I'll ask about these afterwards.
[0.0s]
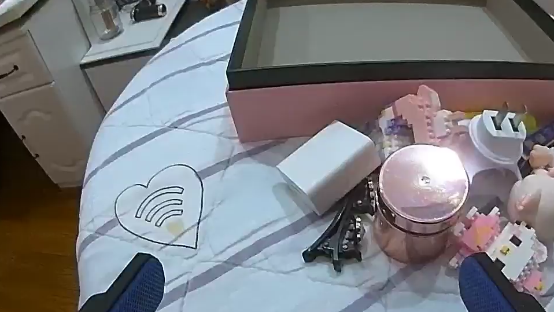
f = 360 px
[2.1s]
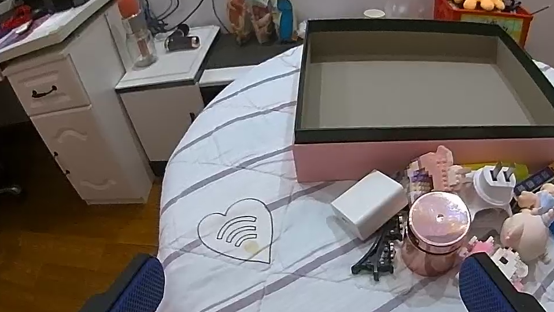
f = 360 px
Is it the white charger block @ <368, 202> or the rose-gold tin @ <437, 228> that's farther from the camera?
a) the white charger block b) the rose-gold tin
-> a
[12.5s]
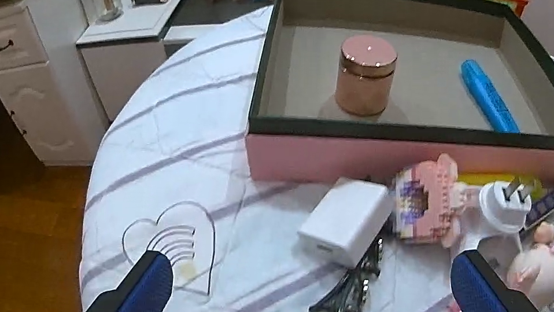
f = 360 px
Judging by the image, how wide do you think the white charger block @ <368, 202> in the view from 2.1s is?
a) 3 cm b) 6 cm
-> b
